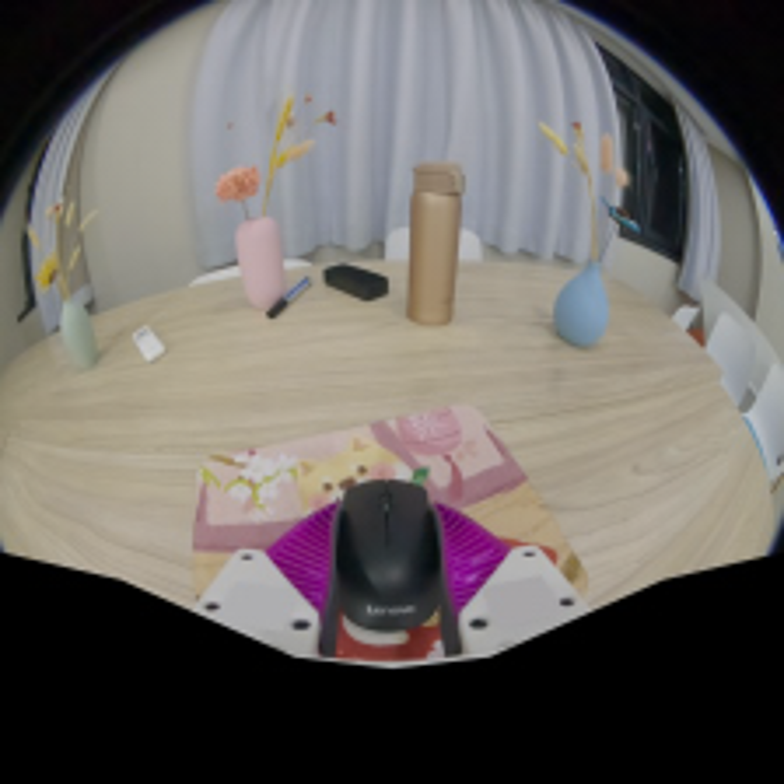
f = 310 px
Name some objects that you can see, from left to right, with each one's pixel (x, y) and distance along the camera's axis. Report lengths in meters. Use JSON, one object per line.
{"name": "small white device", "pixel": [145, 337], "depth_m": 0.375}
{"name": "orange flower", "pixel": [239, 183], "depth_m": 0.293}
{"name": "pink floral mouse pad", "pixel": [253, 498], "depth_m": 0.202}
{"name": "pink vase", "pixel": [257, 243], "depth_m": 0.374}
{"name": "white chair", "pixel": [397, 250], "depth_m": 0.907}
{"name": "gold water bottle", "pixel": [439, 190], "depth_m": 0.291}
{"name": "blue vase", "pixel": [579, 313], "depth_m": 0.344}

